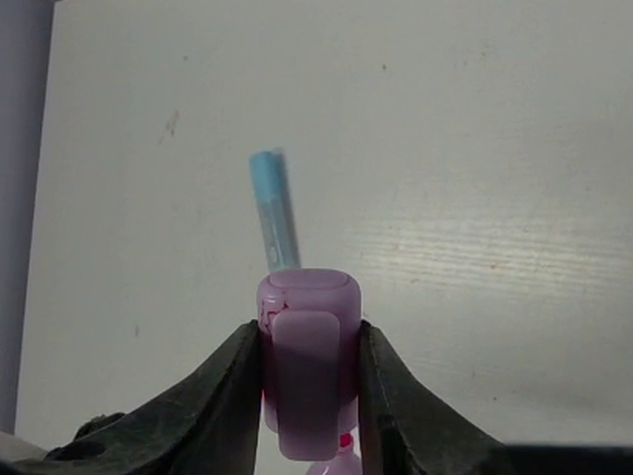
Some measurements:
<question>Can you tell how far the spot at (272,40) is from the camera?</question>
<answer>55.5 centimetres</answer>
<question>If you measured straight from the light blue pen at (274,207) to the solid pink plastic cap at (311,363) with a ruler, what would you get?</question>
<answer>38.7 centimetres</answer>
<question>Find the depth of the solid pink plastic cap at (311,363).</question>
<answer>13.5 centimetres</answer>
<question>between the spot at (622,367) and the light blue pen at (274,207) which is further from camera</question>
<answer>the light blue pen at (274,207)</answer>
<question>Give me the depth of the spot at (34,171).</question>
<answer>79.6 centimetres</answer>
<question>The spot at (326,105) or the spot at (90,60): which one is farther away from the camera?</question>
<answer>the spot at (90,60)</answer>
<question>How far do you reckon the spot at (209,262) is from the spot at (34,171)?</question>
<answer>36.0 centimetres</answer>
